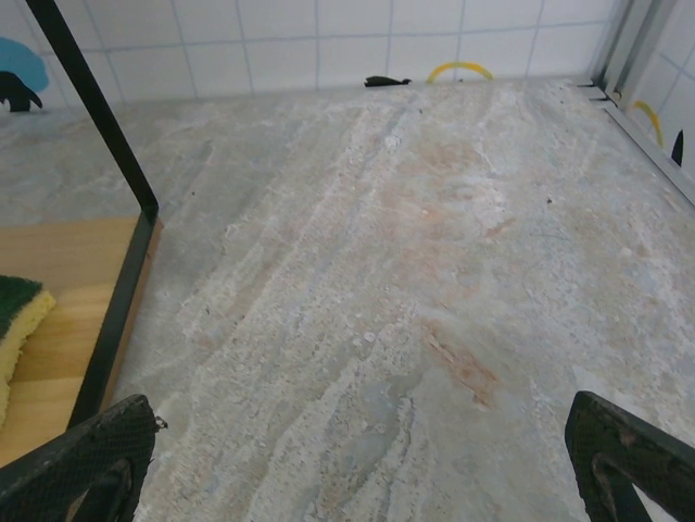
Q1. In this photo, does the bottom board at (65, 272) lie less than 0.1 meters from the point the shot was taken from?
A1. no

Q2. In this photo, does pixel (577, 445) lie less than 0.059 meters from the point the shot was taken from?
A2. no

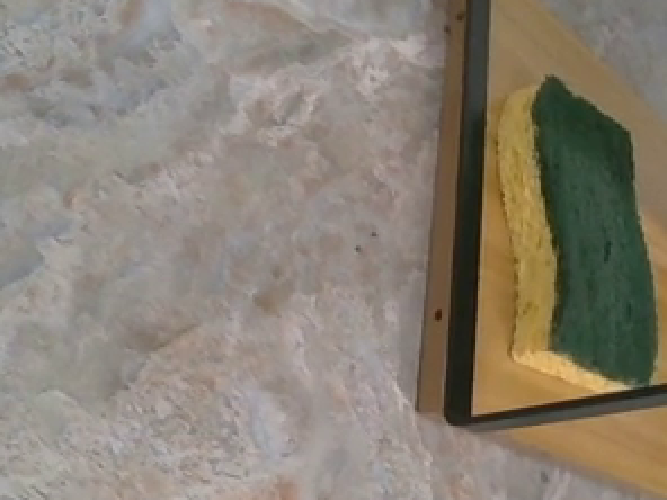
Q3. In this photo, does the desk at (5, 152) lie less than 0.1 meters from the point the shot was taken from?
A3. no

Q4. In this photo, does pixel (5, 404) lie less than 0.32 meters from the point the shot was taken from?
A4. yes

